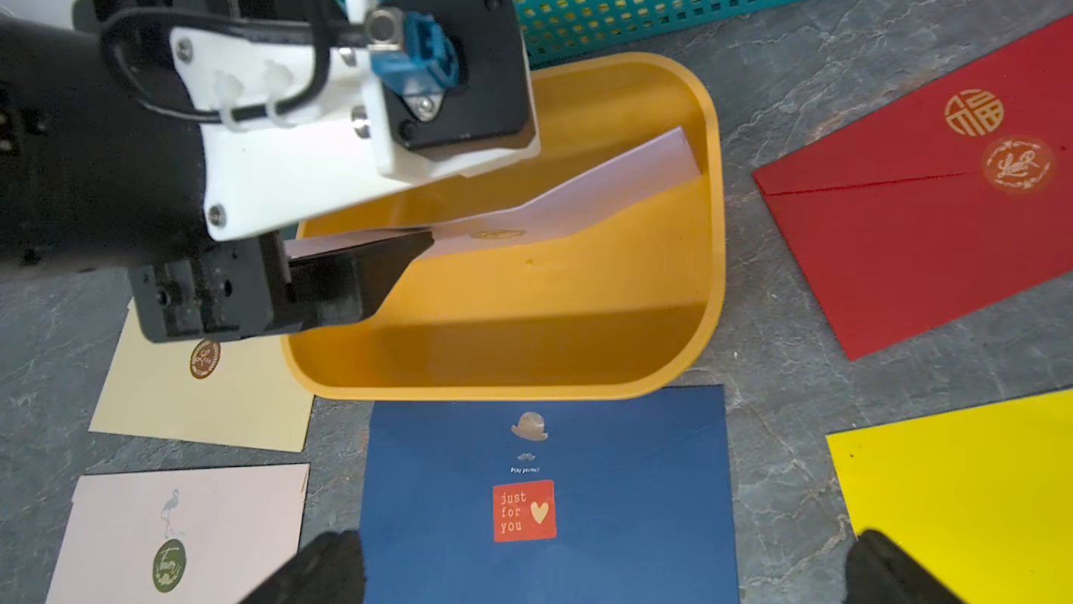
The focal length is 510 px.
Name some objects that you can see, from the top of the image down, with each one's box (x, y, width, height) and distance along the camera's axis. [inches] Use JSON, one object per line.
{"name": "yellow plastic tray", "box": [284, 54, 442, 346], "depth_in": 11.5}
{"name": "yellow envelope", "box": [90, 306, 223, 146], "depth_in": 14.3}

